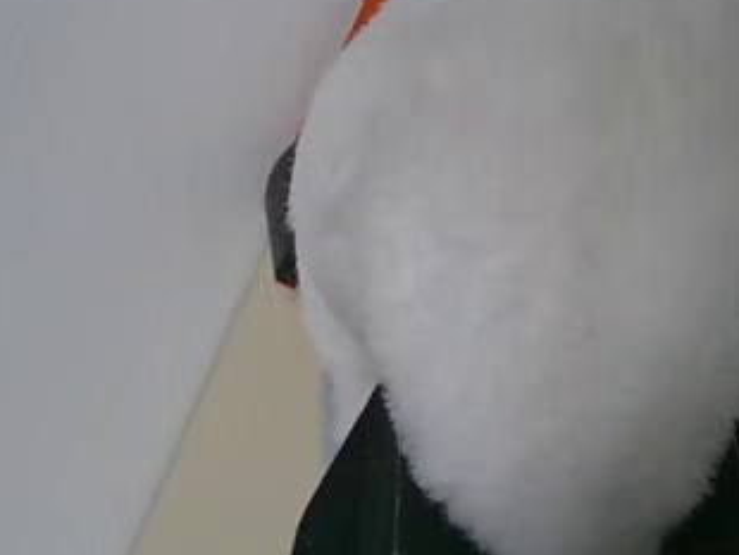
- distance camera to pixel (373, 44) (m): 0.072
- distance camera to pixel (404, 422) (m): 0.065
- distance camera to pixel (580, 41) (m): 0.064
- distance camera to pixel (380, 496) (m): 0.062
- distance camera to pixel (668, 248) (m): 0.059
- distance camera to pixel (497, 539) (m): 0.062
